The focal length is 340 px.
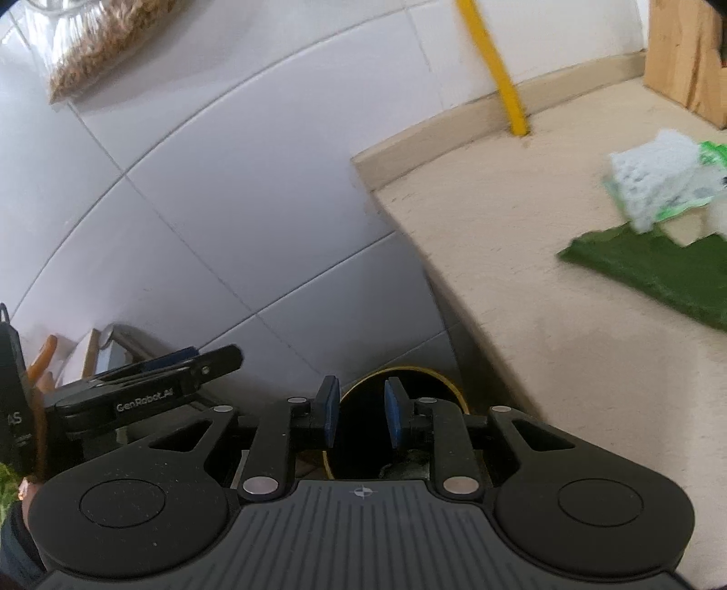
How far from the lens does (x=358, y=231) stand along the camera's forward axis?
40.6 centimetres

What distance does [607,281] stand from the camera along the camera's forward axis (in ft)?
0.61

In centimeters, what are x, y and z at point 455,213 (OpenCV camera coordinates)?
(8.2, -8.4, 28.4)

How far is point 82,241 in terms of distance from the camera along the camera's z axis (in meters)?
0.28

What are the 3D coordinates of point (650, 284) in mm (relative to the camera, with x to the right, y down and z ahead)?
(182, -15, 158)

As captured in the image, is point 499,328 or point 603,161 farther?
point 603,161

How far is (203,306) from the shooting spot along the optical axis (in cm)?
40.2

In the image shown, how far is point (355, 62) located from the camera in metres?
0.27

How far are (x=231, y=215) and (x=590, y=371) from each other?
1.157 ft

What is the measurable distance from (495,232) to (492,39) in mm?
248

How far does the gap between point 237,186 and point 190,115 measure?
0.09 m

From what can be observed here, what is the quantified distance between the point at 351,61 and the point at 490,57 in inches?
5.85

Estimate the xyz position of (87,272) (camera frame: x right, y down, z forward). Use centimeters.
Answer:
(-32.9, -4.4, 30.8)

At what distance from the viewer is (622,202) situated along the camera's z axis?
0.705 ft

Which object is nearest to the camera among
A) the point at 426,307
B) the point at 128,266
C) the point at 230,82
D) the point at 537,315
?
the point at 537,315

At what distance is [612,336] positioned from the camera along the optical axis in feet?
0.55

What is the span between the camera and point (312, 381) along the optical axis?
0.57m

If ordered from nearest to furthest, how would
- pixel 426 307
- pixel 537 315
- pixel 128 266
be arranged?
1. pixel 537 315
2. pixel 128 266
3. pixel 426 307

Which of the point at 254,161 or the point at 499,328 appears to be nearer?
the point at 499,328

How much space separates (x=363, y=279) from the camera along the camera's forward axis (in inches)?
18.03

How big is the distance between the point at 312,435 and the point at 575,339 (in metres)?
0.17

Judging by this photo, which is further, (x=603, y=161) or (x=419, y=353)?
(x=419, y=353)

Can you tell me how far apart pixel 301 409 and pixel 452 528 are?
56mm
